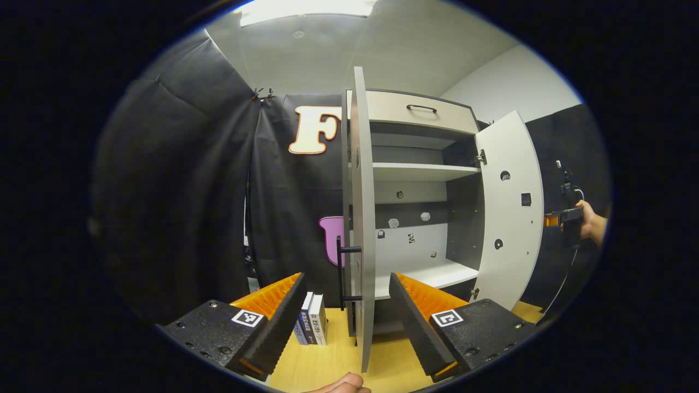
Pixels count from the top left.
Query: The point at (380, 328) is how far from the camera (inches)? Just the number.
Result: 18.3
Query: The point at (478, 194) is how far from the camera (inches)? Just the number.
Result: 21.0
Query: The point at (330, 182) is how far from the camera (inches)? Just the number.
Result: 30.9
